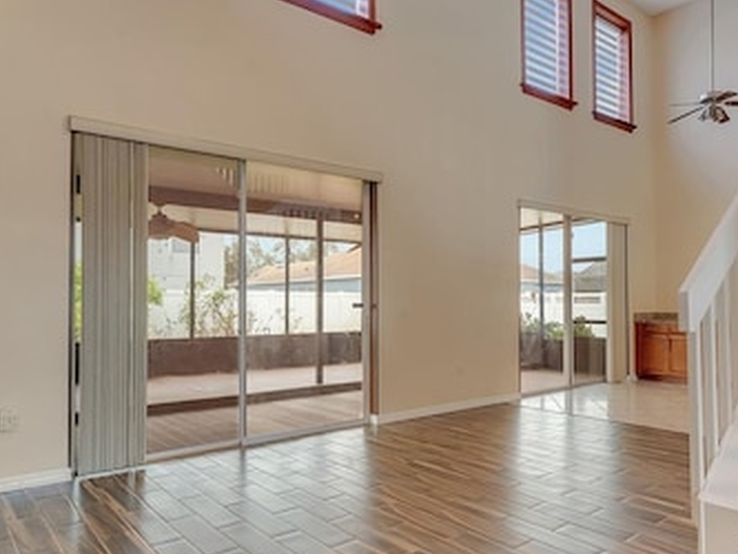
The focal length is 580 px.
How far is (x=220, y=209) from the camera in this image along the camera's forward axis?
4792 millimetres

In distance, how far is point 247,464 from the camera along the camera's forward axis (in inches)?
165

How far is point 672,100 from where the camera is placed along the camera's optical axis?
7884 millimetres

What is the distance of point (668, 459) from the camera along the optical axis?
3668 mm

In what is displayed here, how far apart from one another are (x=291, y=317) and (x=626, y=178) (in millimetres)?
5097

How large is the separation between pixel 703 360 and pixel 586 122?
19.3ft

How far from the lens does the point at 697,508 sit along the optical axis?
181 cm

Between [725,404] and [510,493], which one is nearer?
[725,404]

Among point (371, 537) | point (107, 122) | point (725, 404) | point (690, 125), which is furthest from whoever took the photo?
point (690, 125)

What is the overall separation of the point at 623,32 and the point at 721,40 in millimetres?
1324

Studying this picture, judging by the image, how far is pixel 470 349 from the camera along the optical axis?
589 cm

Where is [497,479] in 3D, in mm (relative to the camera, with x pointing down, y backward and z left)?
(1284, -3522, -835)

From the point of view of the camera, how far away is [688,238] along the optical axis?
24.8ft

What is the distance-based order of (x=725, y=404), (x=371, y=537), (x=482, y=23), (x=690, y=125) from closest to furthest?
1. (x=725, y=404)
2. (x=371, y=537)
3. (x=482, y=23)
4. (x=690, y=125)

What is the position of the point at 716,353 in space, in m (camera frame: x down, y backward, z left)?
(0.29, -1.97, -1.32)

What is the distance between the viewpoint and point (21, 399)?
3950 millimetres

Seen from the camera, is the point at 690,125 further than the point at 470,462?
Yes

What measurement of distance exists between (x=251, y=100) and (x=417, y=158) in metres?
1.63

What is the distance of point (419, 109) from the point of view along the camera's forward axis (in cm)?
563

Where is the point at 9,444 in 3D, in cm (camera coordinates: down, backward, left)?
(102, -391, 210)

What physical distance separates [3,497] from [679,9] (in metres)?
9.29

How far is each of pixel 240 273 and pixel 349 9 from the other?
8.35 ft
